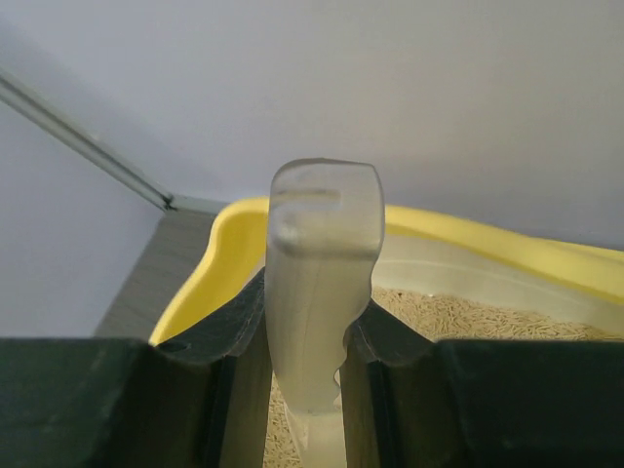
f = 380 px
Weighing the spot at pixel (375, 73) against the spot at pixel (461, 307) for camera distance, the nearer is the spot at pixel (375, 73).
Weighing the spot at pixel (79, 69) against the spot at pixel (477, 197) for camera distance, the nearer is the spot at pixel (477, 197).
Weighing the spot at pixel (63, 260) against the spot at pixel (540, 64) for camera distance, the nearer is the spot at pixel (540, 64).
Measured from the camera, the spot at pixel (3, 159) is 20.2 inches away.
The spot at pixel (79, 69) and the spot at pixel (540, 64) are 16.9 inches apart.
